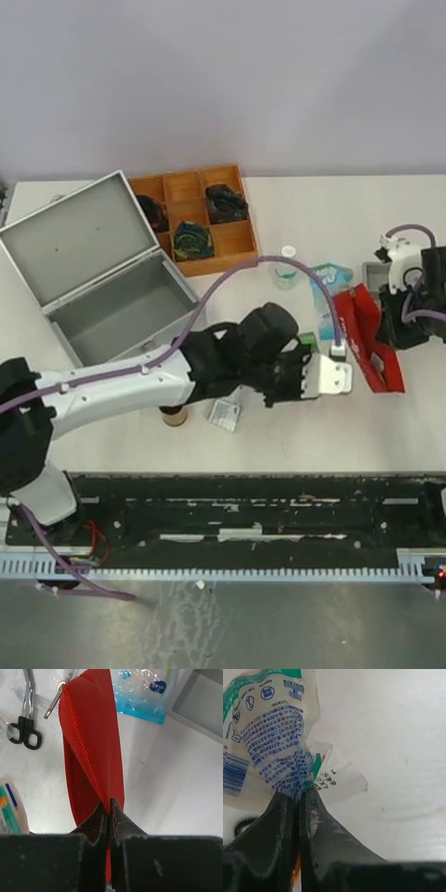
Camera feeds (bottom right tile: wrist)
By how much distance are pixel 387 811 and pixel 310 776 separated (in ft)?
0.50

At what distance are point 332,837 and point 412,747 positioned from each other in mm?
187

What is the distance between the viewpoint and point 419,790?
26.7 cm

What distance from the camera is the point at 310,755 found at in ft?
0.43

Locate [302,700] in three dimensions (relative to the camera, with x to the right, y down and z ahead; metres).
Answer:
(-0.012, -0.031, 0.132)

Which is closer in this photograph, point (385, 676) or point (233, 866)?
point (233, 866)

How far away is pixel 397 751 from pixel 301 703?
14.8 cm

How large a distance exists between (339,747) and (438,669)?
0.09 m

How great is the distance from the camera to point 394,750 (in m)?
0.27

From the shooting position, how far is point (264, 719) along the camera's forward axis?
0.12 metres

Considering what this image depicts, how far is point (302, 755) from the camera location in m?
0.13

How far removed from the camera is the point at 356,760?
27.0 centimetres

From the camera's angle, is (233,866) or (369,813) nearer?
(233,866)

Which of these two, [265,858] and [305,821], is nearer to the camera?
[265,858]

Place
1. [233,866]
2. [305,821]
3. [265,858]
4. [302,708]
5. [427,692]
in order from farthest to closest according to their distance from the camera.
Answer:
[427,692], [302,708], [305,821], [265,858], [233,866]

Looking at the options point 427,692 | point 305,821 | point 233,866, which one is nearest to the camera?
point 233,866

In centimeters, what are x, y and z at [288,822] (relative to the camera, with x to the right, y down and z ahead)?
(-1.3, 1.2, 10.0)

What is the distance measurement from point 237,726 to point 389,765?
158 millimetres

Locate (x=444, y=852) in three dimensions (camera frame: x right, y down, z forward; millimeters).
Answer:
(79, 52, 269)

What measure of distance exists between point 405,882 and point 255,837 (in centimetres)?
6.1

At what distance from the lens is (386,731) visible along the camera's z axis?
0.27m

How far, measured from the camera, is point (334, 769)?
0.15 meters

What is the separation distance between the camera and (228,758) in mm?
136
